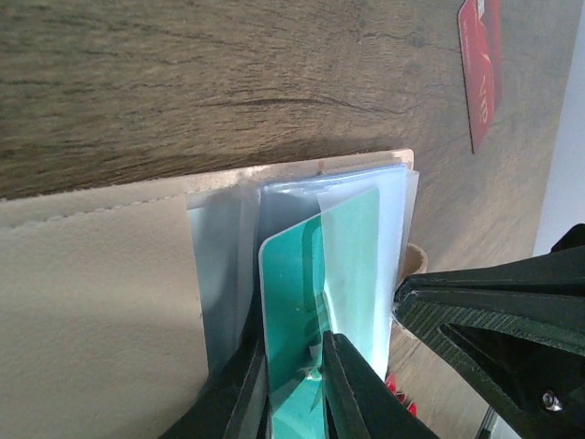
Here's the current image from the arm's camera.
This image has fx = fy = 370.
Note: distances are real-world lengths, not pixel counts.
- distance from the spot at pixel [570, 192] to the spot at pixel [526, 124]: 28 cm
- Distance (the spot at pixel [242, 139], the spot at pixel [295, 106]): 2 cm
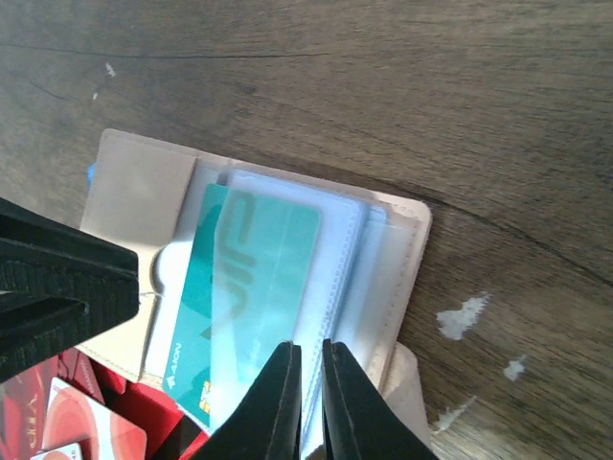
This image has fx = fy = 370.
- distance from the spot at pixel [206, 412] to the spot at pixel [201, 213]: 7 cm
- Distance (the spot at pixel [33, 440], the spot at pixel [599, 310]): 28 cm
